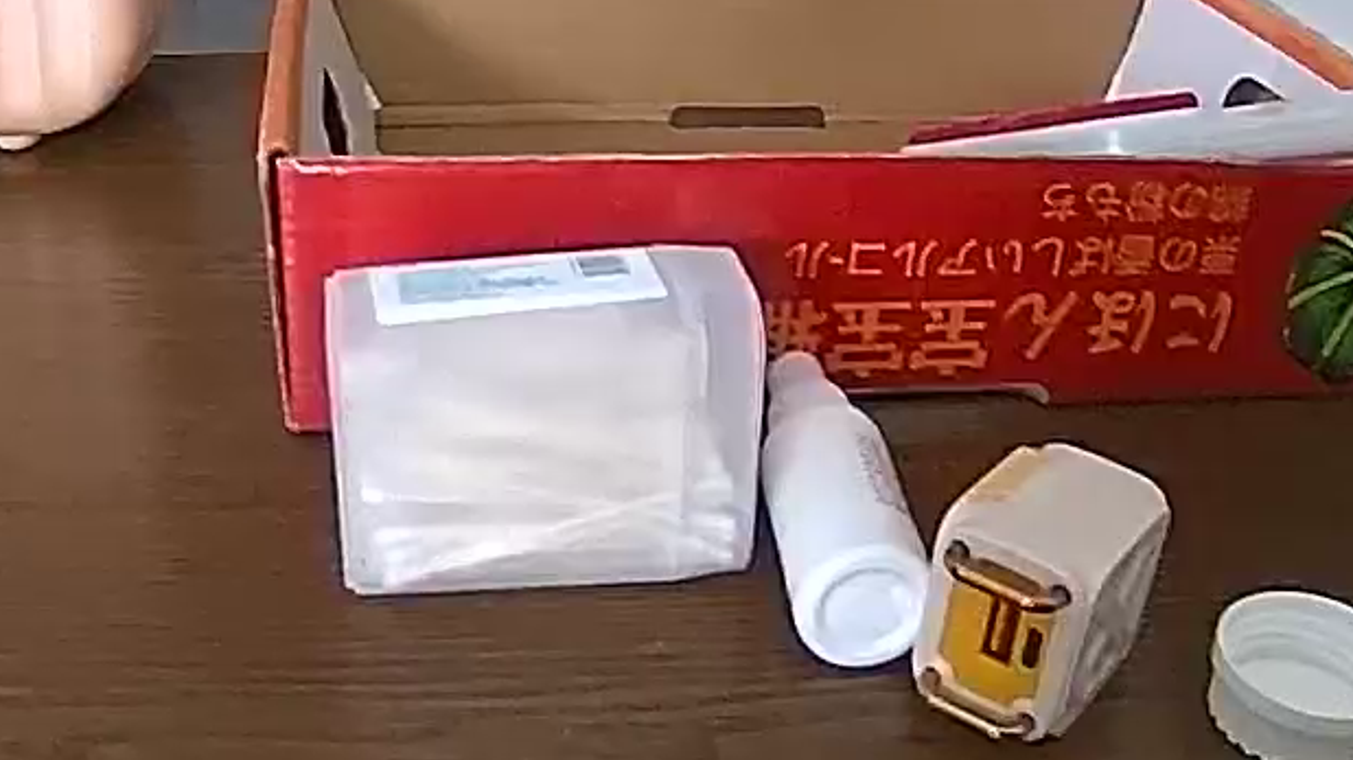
To give the white cap at (1299, 673) more sideways clearance from the small white bottle at (826, 465), which way should the white cap at (1299, 673) be slid in the image, right or left?
Answer: right
If you slide a card upward over the picture from the bottom, which of the white cap at (1299, 673) or the small white bottle at (826, 465) disappears sooner?
Answer: the white cap
Name the side of the small white bottle at (826, 465) where the white cap at (1299, 673) isn't, left or right.
Answer: left
